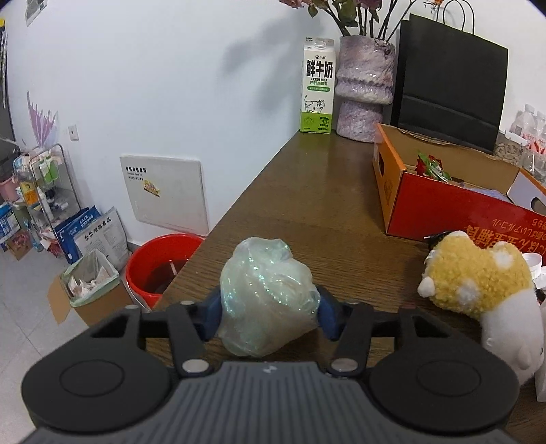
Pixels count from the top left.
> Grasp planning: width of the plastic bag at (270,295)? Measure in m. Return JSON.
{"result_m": 0.050}
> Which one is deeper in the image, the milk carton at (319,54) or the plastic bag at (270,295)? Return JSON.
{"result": "milk carton"}
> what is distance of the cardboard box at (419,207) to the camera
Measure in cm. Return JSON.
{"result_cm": 21.5}
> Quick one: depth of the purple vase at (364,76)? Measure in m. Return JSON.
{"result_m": 0.431}
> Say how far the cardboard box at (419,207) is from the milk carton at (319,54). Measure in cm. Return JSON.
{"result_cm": 43.9}
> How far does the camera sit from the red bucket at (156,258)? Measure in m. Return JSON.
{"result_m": 0.954}
